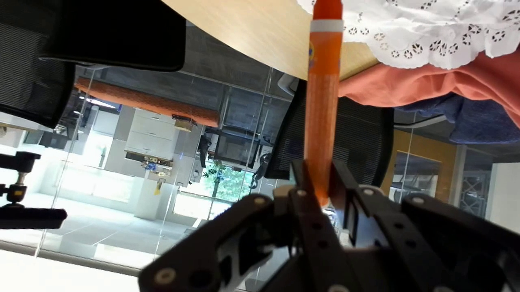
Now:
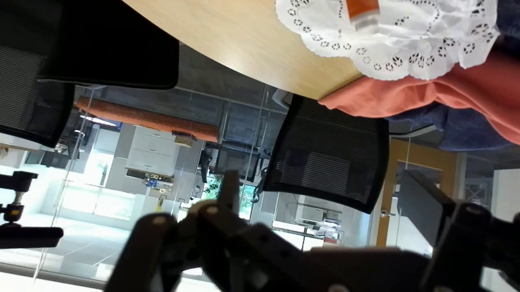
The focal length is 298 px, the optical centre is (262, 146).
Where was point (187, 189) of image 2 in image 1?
[186, 173]
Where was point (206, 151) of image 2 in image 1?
[206, 136]
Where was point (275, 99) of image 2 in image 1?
[280, 85]
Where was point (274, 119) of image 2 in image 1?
[274, 105]
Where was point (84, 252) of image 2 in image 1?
[83, 232]
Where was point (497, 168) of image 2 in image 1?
[495, 161]
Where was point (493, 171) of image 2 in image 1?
[491, 164]
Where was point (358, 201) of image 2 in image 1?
hidden
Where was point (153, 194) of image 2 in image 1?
[152, 177]
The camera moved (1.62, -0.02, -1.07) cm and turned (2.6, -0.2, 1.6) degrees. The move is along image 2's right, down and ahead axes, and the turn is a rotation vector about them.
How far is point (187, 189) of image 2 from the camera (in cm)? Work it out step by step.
Same point in image 1: (186, 173)
Lens distortion: small
Corrected for the turn = (186, 173) rotated by (-2.6, 0.2, -1.6) degrees = (188, 189)
Parallax in x = 188 - 187 = 1 px, too small to triangulate
Depth by eye ~ 467.9 cm
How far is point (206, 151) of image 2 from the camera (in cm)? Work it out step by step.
Same point in image 1: (206, 136)
Lens distortion: small
Corrected for the turn = (206, 136) rotated by (-2.6, 0.2, -1.6) degrees = (207, 151)
Parallax in x = 207 - 206 = 1 px, too small to triangulate
Depth by eye ~ 459.7 cm
